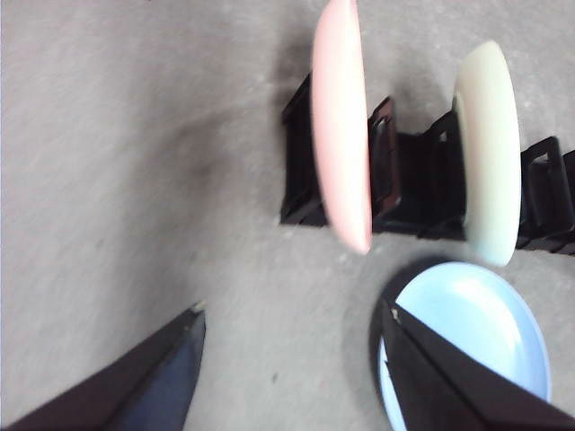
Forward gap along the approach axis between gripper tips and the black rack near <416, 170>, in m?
0.328 m
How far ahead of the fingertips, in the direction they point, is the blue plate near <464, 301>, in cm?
25.9 cm
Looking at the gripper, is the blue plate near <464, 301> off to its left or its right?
right
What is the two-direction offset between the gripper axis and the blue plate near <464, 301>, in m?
0.173 m right / 0.159 m down
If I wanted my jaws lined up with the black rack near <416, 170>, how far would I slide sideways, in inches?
5.2 in right
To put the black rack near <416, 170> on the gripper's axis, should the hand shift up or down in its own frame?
down
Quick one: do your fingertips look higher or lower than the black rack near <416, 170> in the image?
lower
